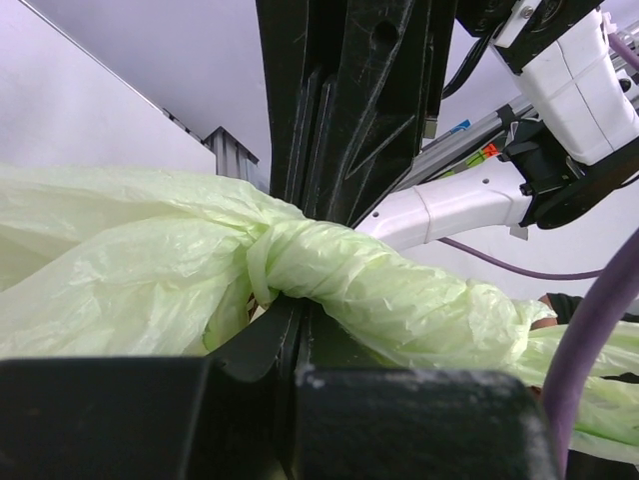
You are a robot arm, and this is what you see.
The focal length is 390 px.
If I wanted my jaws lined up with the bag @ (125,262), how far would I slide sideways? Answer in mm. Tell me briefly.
My estimate is 43 mm left.
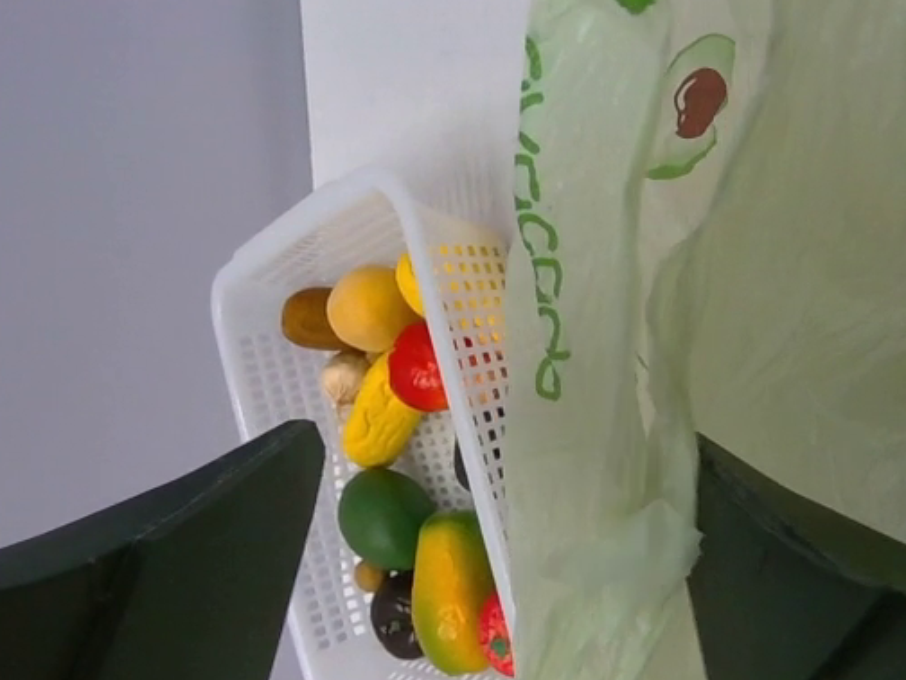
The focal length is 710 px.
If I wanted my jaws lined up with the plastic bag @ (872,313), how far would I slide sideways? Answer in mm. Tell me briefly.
My estimate is 150 mm right.
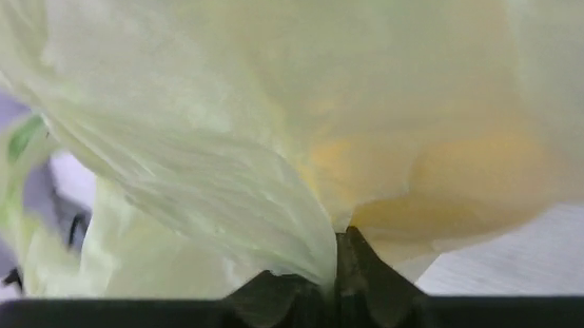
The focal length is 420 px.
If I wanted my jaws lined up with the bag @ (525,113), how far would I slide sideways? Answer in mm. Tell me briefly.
My estimate is 112 mm right.
